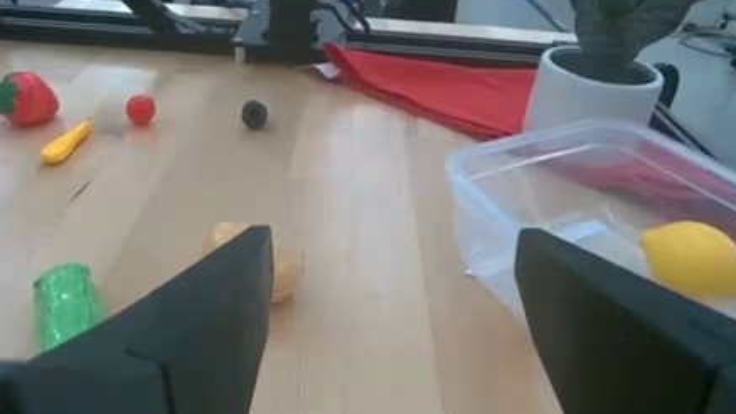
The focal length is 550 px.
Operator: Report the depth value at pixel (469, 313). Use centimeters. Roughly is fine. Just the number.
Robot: 32
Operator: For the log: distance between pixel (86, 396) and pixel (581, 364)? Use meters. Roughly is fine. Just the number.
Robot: 0.07
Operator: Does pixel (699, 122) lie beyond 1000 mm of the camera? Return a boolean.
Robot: True
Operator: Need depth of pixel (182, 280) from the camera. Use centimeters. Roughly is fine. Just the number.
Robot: 8
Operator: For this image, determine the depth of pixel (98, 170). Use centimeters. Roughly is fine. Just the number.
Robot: 40
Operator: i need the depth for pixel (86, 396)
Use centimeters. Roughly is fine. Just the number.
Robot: 5
